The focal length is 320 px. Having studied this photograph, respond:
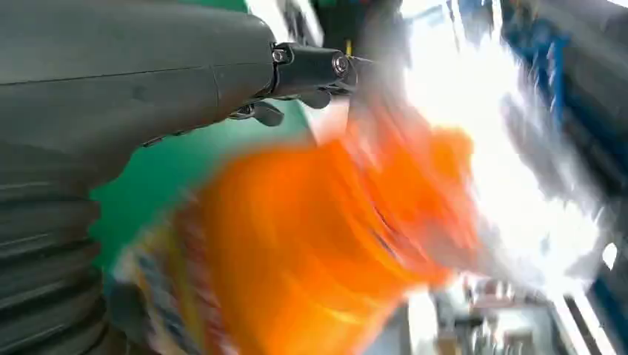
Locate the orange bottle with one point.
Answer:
[326, 236]

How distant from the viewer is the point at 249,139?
1.902 feet
